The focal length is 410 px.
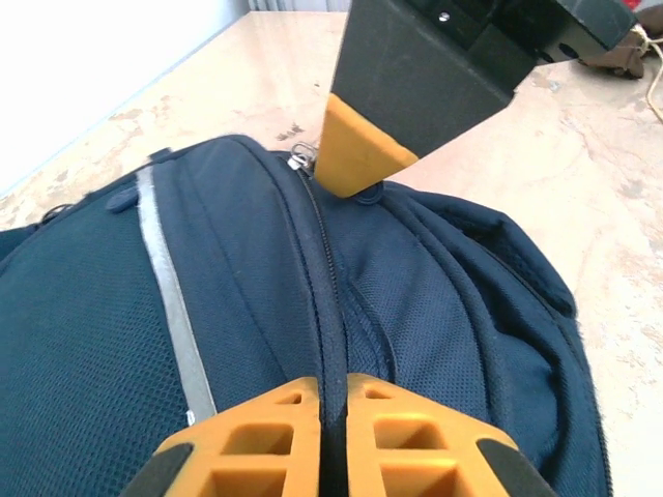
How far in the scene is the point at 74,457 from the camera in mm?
130

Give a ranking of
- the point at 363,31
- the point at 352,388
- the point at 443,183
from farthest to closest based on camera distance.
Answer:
the point at 443,183 → the point at 363,31 → the point at 352,388

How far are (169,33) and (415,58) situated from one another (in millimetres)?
701

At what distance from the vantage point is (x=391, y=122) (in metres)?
0.126

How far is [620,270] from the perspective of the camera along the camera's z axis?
26.0cm

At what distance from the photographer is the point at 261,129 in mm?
446

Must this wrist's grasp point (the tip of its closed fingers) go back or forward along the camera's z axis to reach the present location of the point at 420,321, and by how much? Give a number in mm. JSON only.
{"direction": "forward", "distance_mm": 37}

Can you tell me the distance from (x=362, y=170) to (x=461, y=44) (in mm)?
49

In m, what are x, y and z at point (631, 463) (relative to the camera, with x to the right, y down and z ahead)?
(0.145, 0.103, 0.192)

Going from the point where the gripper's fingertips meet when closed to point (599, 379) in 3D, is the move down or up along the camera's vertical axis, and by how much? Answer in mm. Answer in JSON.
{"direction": "down", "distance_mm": 37}

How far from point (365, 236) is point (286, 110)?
0.349m

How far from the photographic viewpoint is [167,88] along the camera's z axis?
0.557 metres

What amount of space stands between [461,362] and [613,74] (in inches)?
17.00

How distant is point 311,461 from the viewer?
5.9 cm

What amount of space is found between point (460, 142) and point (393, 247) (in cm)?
26.1

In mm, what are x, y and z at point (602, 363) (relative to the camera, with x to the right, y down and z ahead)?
(153, 64, 224)

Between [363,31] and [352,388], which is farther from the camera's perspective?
[363,31]

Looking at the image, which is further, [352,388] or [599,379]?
[599,379]

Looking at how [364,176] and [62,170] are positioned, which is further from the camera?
[62,170]

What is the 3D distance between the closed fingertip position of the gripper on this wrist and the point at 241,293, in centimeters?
6.3

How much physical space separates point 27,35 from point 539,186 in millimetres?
606

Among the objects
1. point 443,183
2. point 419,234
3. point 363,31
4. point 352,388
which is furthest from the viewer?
point 443,183

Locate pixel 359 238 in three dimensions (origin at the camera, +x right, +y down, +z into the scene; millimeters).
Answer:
(12, -4, 155)

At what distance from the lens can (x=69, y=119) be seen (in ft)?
1.863

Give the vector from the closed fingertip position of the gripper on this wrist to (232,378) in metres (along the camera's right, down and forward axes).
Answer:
(-0.032, 0.006, 0.034)

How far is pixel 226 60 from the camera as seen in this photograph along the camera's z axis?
23.02 inches

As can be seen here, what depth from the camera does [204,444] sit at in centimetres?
6.4
